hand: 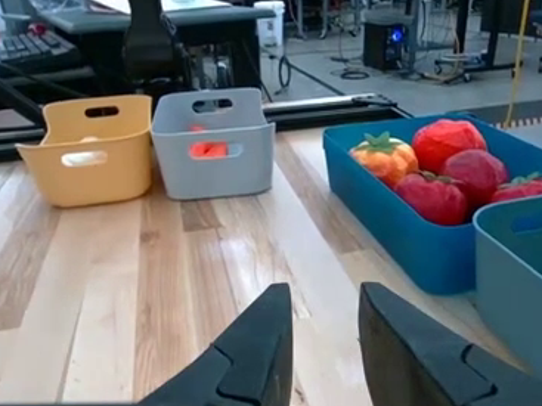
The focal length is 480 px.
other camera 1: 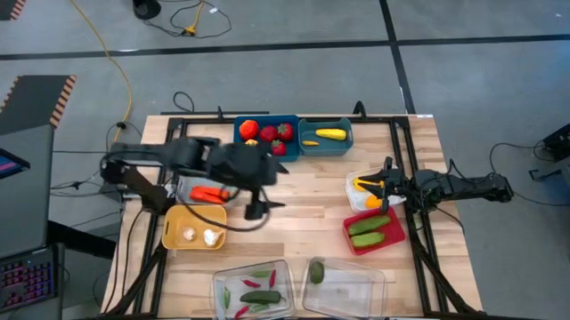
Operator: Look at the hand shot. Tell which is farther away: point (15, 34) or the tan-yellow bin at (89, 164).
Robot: point (15, 34)
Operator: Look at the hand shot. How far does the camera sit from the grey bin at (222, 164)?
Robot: approx. 0.535 m
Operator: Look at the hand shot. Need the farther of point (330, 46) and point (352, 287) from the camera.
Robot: point (330, 46)
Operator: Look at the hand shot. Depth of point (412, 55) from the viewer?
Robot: approx. 5.432 m
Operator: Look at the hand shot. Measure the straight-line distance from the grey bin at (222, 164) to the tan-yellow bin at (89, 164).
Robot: approx. 0.142 m
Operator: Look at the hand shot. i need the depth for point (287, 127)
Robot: approx. 0.783 m
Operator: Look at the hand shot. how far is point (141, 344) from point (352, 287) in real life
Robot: approx. 0.169 m
